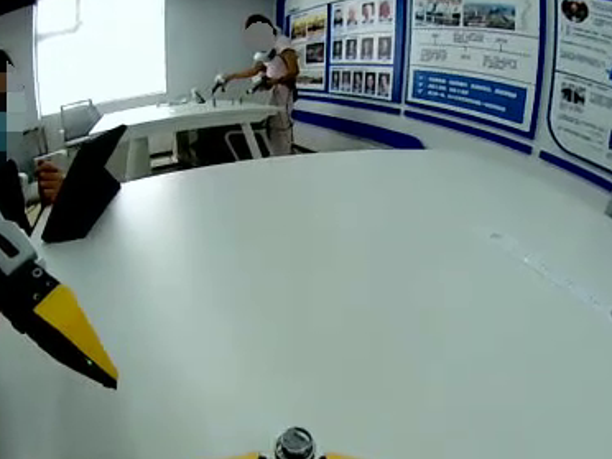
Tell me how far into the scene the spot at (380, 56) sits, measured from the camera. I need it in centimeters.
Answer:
Roughly 285.8 centimeters.
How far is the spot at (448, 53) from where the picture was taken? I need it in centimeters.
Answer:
Roughly 221.3 centimeters from the viewpoint.
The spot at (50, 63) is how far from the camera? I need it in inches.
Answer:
I'd say 119.3 inches.
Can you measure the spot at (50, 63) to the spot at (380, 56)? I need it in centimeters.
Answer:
It comes to 375.5 centimeters.
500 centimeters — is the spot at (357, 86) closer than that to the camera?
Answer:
Yes
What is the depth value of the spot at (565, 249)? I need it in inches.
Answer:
It's about 16.6 inches away.
